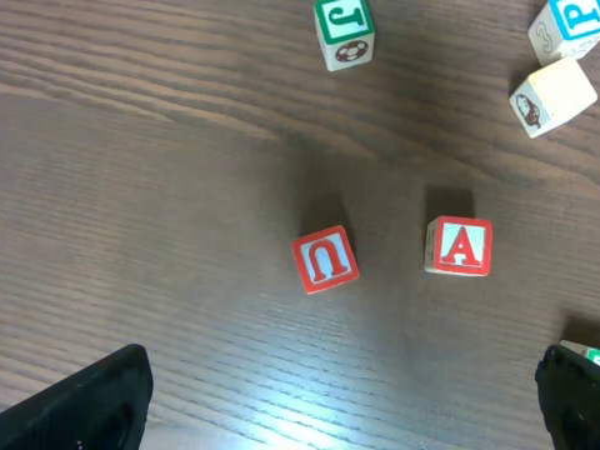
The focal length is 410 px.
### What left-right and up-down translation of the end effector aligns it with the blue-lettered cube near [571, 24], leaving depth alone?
5 in right, then 3 in up

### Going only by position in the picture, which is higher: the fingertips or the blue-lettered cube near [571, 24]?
the blue-lettered cube near [571, 24]

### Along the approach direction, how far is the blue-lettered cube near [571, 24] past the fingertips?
about 7 in

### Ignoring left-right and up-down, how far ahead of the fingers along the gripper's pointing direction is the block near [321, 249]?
about 5 in

